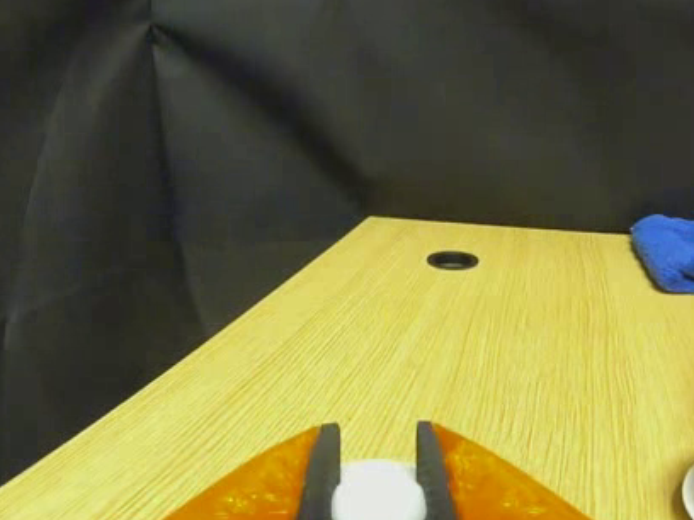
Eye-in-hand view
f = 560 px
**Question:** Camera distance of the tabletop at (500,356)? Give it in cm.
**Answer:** 37.8

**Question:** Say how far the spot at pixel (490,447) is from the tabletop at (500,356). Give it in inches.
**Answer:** 4.5

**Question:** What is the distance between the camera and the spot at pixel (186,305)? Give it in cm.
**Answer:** 75.2

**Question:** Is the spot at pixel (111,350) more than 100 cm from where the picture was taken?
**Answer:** no

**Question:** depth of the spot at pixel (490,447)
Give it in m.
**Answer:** 0.276

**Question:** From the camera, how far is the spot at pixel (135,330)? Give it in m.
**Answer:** 0.631

